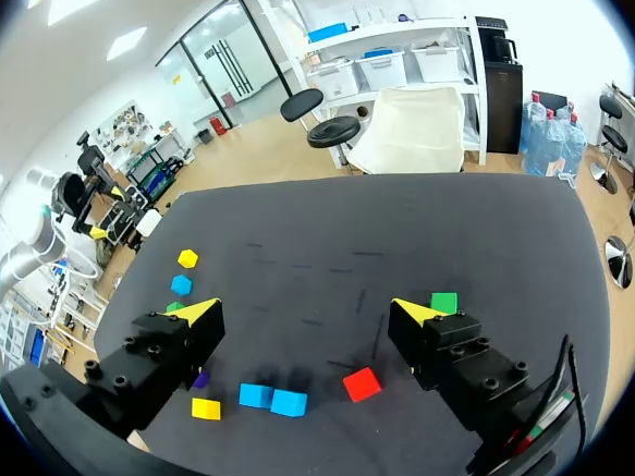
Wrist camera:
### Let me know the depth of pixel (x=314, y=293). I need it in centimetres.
32.2 centimetres.

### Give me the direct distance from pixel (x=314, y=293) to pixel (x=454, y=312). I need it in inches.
7.5 inches.

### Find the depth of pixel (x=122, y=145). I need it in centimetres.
293.2 centimetres.

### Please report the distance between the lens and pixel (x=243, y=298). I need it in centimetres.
35.8 centimetres.

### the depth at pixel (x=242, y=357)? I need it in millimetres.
291 millimetres.

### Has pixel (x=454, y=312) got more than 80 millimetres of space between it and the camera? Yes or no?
Yes.

